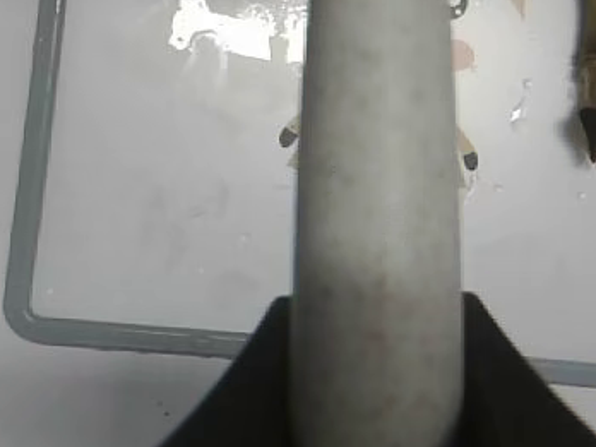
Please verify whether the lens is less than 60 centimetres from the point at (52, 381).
Yes.
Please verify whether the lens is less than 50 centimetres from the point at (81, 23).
Yes.
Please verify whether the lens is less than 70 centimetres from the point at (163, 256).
Yes.
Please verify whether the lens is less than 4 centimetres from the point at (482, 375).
No.
